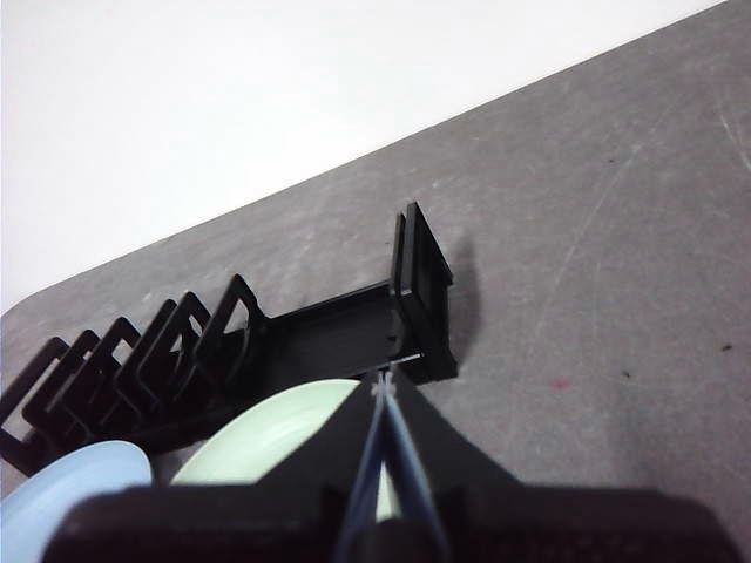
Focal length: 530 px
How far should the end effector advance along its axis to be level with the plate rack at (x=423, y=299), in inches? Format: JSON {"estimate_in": 8.0}
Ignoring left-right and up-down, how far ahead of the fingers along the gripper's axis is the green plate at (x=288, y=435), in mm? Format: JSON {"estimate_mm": 170}
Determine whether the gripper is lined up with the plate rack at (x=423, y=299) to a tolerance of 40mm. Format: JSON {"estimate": false}
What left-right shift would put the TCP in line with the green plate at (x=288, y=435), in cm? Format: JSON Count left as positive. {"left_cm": 6.3}
